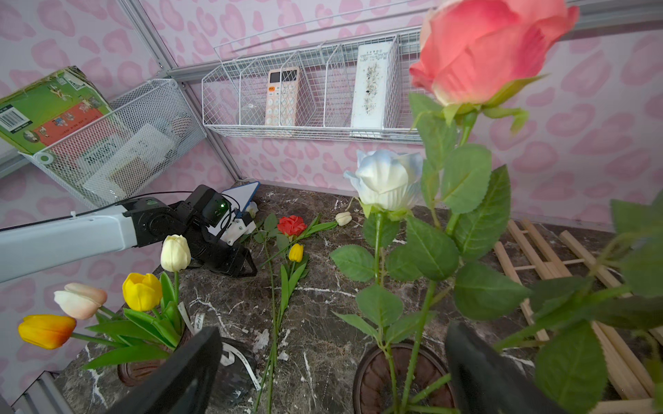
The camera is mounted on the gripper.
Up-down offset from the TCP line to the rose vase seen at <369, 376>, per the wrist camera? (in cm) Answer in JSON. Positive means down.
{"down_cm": 16.2}
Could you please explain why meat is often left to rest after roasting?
Resting lets the juices settle back into the meat, so it stays moister when it is carved.
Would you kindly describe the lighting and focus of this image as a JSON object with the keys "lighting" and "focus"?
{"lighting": "fairly dim and even", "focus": "mostly clear, with the dark gripper fingers at the bottom edge blurred"}
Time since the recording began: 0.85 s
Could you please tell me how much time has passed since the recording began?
0.85 seconds
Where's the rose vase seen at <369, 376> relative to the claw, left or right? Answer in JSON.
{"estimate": "right"}
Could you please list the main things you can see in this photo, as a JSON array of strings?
["artificial roses", "artificial tulips", "brown pots", "white wire baskets", "calculator", "robot arm", "wooden slatted rack", "dark marbled tabletop", "pink heart-patterned wall covering"]
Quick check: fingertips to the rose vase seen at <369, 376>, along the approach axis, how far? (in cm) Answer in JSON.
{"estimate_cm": 7.8}
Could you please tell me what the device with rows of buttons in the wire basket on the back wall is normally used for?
It looks like a calculator, which is normally used for doing arithmetic.
